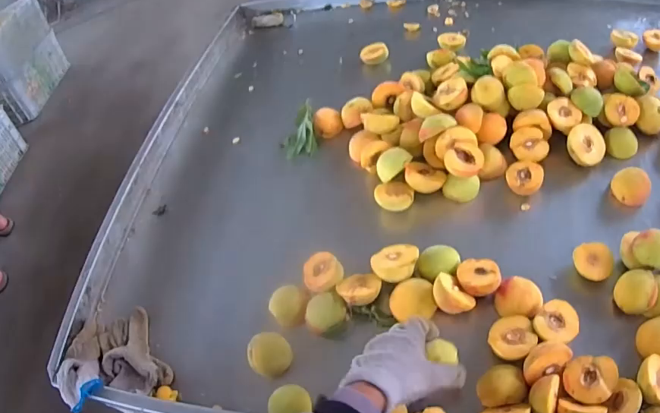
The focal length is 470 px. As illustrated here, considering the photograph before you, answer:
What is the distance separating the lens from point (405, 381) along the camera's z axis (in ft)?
1.40

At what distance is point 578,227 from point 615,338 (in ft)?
0.61

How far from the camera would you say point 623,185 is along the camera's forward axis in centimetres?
61.3

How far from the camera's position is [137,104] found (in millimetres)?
1936

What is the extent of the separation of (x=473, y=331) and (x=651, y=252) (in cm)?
26.7

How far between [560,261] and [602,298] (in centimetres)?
8.1

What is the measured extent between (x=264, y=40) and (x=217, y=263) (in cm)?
68.0

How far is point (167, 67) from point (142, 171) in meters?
1.40

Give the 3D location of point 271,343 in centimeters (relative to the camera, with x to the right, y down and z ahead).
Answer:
(-8.1, 17.8, 59.4)

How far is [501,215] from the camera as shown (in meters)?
0.68

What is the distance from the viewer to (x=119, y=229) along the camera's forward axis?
81.1 cm

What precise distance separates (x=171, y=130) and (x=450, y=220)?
63.8 cm

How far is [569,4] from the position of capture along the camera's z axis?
3.393ft

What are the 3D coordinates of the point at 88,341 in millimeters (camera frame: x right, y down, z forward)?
(-405, 215, 670)

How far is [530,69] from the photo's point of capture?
2.264 ft

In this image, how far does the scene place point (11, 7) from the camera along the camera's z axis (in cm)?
201.2

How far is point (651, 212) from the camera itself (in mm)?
605

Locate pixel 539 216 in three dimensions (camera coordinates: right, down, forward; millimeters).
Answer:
(314, 16, 655)
